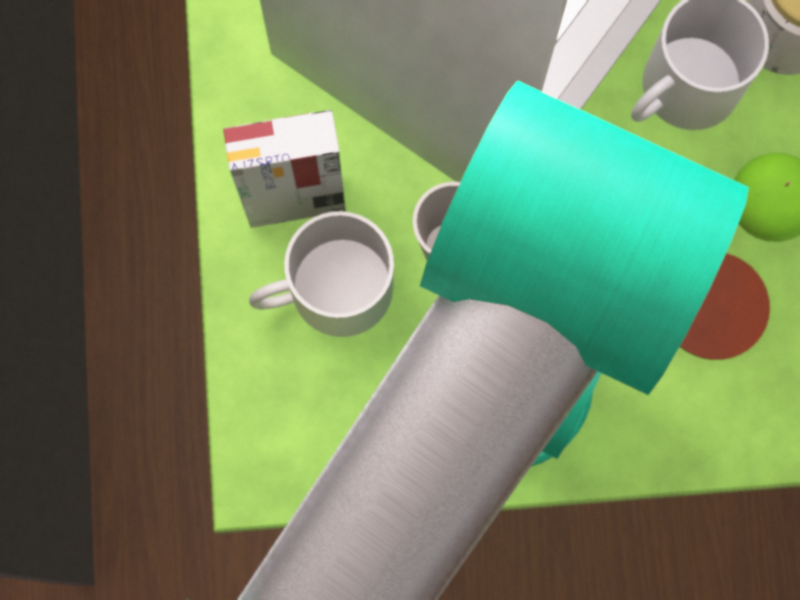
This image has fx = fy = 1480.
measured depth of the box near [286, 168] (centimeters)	118
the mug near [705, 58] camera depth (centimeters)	136
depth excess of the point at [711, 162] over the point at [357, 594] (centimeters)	64
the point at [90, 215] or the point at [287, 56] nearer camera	point at [287, 56]
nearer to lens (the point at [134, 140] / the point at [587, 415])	point at [587, 415]
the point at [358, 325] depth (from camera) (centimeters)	127
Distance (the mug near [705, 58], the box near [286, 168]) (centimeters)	43
